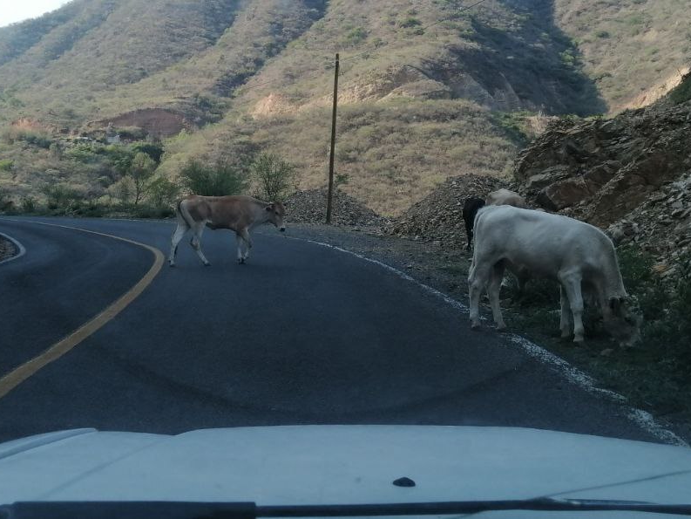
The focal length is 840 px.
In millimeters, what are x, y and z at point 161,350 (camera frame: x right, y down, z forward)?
(-1733, 856, 7859)

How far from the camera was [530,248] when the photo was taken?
29.2 ft

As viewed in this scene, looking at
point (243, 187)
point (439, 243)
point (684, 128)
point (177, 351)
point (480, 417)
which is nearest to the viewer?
point (480, 417)

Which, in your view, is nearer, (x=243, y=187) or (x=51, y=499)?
(x=51, y=499)

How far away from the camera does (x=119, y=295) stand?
11.6m

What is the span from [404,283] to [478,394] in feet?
22.4

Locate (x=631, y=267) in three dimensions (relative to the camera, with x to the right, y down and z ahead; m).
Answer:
(3.48, 0.10, 10.71)

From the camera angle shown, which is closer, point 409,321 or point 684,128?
point 409,321

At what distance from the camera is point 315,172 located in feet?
184

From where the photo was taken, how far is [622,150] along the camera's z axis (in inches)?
772

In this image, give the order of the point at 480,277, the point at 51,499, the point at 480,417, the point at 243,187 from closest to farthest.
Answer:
the point at 51,499, the point at 480,417, the point at 480,277, the point at 243,187

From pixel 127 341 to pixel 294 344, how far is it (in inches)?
65.3

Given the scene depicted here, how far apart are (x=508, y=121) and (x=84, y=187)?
32.8 metres

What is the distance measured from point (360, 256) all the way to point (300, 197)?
2316 cm

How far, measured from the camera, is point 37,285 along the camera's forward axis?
12766 millimetres

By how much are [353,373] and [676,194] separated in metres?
10.5

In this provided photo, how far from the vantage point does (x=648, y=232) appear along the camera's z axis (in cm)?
1471

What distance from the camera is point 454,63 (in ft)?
251

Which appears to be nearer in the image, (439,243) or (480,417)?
(480,417)

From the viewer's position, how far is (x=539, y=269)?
887cm

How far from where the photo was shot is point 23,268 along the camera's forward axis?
15844 millimetres

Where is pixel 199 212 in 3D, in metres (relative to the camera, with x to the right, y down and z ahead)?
(-2.85, -0.92, 16.29)

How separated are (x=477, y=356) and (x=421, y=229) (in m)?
18.1
